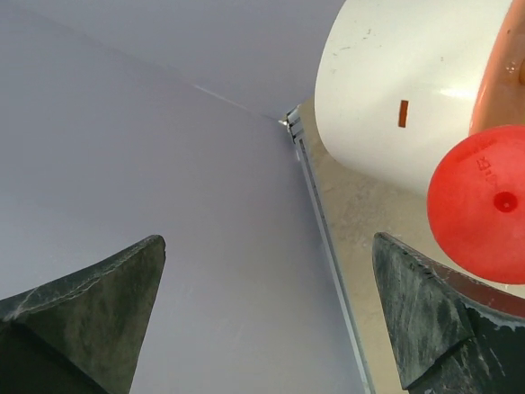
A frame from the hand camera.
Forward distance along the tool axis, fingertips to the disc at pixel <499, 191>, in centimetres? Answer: I'd say 2.7 cm.
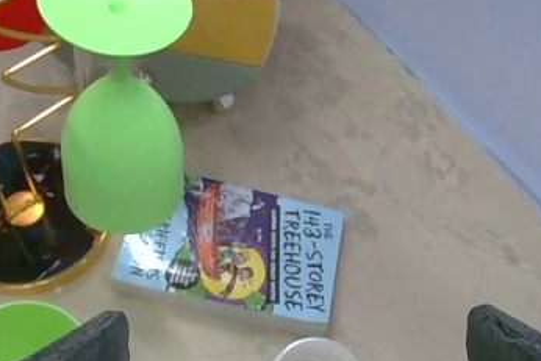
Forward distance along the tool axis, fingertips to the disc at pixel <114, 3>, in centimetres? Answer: I'd say 21.2 cm.
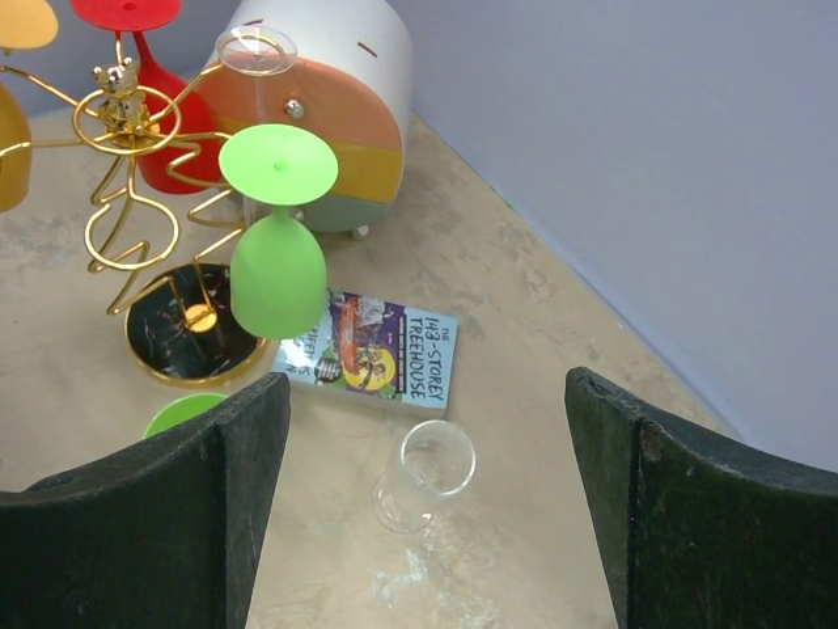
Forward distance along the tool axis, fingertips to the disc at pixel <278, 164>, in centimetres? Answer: I'd say 21.3 cm.
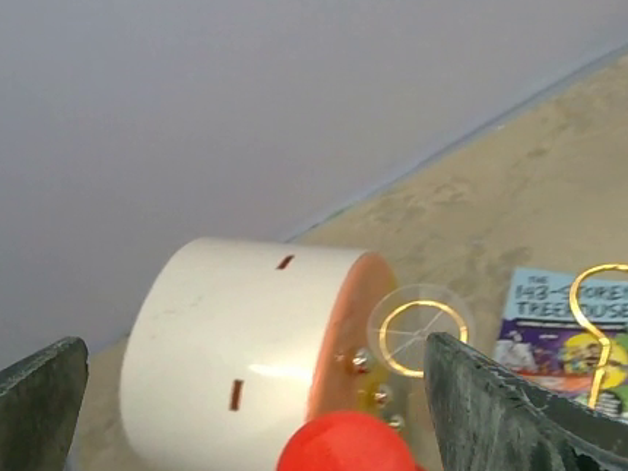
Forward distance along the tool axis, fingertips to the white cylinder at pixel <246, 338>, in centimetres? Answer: I'd say 15.5 cm.
